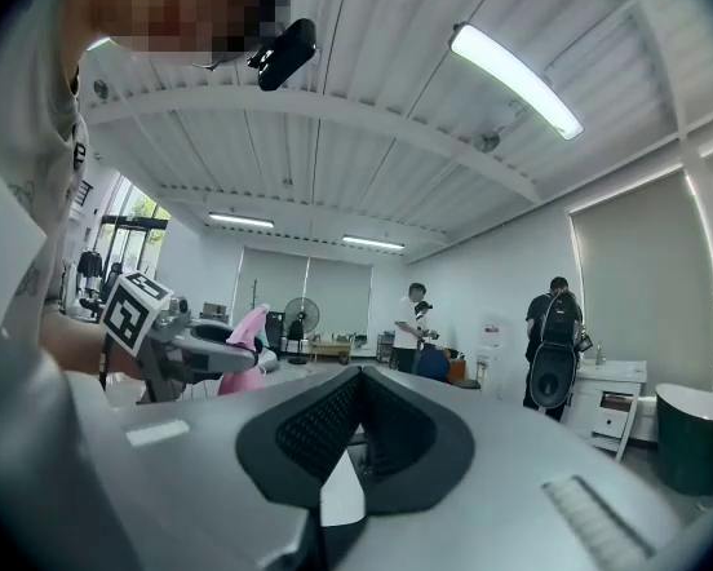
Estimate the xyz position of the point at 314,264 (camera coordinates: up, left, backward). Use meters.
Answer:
(0.545, 1.086, -4.963)

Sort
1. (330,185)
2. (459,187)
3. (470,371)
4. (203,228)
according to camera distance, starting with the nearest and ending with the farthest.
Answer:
(459,187), (330,185), (470,371), (203,228)

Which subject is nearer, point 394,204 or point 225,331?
point 225,331

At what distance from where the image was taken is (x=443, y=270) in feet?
12.577

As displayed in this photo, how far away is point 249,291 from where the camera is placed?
4543 mm

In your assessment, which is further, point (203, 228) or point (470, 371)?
point (203, 228)

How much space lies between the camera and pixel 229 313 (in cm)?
435.4

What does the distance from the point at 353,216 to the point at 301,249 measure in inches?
85.20

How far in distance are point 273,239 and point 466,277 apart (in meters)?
4.464

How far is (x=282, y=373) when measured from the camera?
3.223 meters

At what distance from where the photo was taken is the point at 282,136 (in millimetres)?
1593

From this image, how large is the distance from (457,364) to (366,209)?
3.005m

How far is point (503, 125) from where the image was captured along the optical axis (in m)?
1.118

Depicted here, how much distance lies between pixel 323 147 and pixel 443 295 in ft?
11.044

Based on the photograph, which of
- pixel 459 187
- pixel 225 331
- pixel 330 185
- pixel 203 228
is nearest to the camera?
pixel 225 331

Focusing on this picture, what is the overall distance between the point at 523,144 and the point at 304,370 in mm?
4610

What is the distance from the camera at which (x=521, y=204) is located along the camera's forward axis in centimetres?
198.5

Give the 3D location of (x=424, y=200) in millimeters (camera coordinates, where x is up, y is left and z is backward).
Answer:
(1208, -966, -2546)

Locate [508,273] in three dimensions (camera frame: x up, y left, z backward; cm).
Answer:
(15.5, -219.4, -237.8)

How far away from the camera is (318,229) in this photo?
13.274 feet

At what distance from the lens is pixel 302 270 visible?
4.917 meters

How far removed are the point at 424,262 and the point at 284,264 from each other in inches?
137.19

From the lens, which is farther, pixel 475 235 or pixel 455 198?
pixel 475 235
